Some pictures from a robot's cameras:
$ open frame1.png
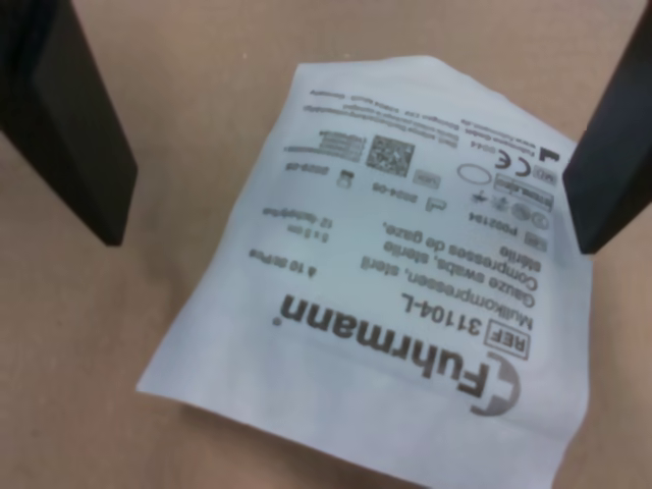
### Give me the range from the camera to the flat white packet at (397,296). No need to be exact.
11 centimeters

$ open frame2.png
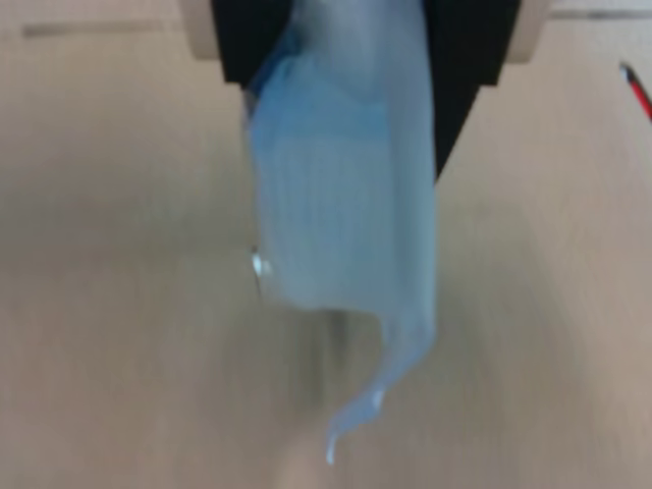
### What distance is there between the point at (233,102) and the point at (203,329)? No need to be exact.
7 centimeters

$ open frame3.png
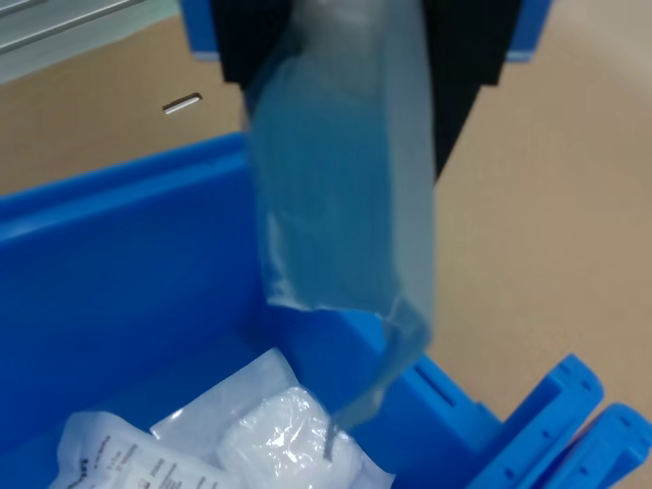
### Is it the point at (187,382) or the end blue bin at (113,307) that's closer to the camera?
the end blue bin at (113,307)

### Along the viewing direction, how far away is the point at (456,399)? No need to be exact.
24 centimeters

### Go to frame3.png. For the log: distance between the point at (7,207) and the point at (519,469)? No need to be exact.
18 centimeters

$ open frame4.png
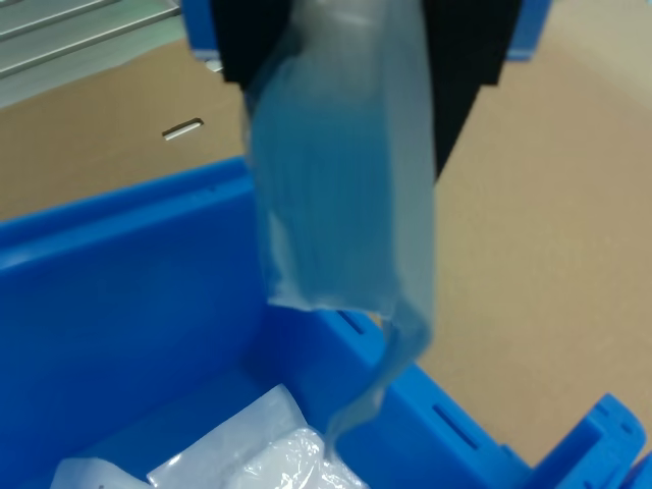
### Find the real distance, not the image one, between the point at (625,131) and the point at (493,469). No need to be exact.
32 centimeters

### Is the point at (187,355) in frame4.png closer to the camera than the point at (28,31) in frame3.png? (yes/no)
yes

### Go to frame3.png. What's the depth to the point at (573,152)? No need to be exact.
43 centimeters

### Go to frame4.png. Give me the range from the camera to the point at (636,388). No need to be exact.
32 centimeters

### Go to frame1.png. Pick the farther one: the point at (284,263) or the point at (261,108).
the point at (261,108)

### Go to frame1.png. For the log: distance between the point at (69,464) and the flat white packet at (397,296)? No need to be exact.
7 centimeters

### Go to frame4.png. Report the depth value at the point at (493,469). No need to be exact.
21 centimeters

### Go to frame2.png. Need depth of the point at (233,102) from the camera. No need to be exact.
19 centimeters

